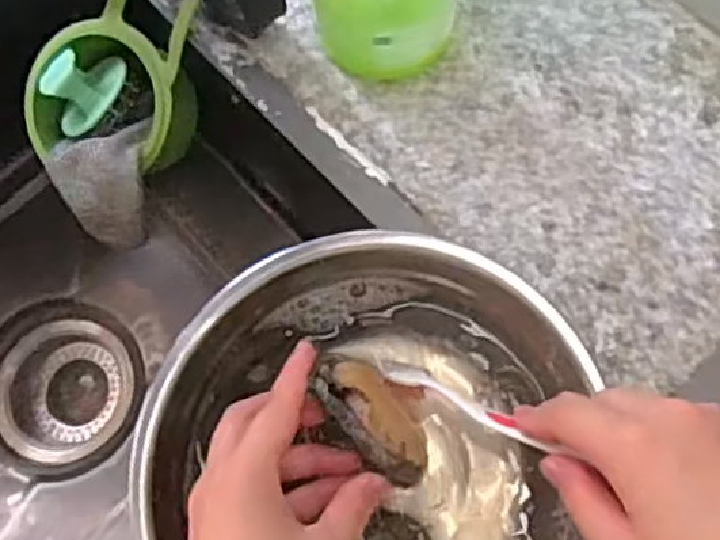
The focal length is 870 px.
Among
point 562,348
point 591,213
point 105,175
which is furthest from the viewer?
point 105,175

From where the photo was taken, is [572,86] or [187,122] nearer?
[572,86]

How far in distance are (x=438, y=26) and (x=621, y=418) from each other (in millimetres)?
256

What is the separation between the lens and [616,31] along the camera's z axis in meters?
0.514

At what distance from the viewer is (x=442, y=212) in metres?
0.495

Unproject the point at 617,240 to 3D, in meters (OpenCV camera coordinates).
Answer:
(0.145, -0.018, 0.484)

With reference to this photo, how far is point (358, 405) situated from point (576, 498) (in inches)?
4.27

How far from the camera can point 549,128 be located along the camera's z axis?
1.645 feet

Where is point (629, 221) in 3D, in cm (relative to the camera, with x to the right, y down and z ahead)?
(15.3, -2.9, 48.6)

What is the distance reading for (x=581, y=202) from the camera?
0.490m

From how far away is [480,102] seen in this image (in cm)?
50.6

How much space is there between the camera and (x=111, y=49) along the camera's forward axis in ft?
1.887

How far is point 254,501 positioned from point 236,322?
0.101 meters

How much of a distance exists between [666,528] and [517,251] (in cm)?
20.0

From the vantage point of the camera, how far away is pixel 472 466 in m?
0.445

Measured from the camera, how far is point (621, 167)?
493mm

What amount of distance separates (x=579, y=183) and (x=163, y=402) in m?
0.254

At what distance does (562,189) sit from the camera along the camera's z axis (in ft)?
1.614

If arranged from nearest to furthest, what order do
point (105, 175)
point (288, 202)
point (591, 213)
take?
point (591, 213), point (105, 175), point (288, 202)

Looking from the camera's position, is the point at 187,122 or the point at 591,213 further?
the point at 187,122

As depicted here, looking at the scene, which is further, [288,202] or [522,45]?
[288,202]

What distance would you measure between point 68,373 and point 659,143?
0.511 meters

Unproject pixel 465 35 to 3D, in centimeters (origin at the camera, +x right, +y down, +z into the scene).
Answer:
(6.5, -14.4, 52.0)
